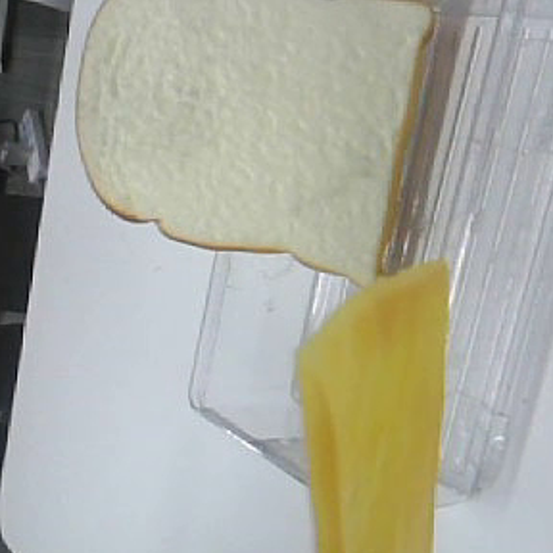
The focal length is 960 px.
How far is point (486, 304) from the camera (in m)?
0.347
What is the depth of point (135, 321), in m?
0.559
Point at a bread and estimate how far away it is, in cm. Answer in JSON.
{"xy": [244, 108], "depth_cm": 36.5}
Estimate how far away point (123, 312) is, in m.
0.572
